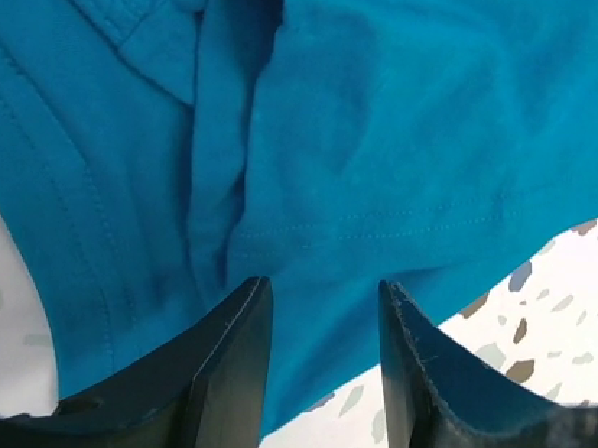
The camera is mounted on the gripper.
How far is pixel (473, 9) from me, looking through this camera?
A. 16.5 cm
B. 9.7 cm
A. 16.5 cm
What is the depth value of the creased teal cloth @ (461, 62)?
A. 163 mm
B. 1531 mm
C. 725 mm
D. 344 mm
A. 163 mm
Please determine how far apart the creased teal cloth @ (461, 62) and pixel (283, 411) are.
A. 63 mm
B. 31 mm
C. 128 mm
C. 128 mm
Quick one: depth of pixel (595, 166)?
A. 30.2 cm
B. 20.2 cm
B. 20.2 cm
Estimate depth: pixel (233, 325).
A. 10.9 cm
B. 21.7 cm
A. 10.9 cm
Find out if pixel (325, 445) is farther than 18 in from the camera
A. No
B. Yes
A. No
